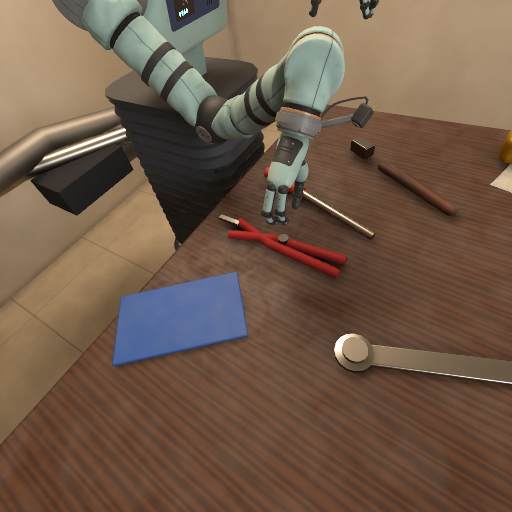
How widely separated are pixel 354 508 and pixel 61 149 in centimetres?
121.6

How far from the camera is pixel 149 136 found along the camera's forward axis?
90.4 centimetres

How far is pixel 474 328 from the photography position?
1.468 feet

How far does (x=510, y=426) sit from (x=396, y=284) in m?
0.22

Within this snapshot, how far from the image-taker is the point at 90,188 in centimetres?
102.9

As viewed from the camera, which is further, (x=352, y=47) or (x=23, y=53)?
(x=352, y=47)

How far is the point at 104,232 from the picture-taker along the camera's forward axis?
185.4 centimetres

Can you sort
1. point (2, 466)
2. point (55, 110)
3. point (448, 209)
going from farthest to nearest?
point (55, 110), point (448, 209), point (2, 466)

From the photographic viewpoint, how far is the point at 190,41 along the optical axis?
736 millimetres

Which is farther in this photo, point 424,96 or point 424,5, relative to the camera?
point 424,96

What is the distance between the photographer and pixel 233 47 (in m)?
2.42

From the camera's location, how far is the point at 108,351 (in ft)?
1.64

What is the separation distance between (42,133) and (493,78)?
229.9cm

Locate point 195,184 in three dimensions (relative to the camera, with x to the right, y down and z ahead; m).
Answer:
(-0.191, -0.226, 0.961)

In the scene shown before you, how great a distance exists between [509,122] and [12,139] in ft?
8.96

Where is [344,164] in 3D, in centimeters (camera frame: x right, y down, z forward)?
(21.1, -21.8, 72.4)

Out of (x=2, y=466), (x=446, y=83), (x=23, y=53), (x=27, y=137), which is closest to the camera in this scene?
(x=2, y=466)

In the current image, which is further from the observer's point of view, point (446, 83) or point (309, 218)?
point (446, 83)

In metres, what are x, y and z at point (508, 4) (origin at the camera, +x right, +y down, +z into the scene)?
(1.268, -1.263, 1.525)

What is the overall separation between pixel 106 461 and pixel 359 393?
1.144 ft

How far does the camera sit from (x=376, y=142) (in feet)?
2.50

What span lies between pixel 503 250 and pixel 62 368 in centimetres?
159.4

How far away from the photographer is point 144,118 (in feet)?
2.81
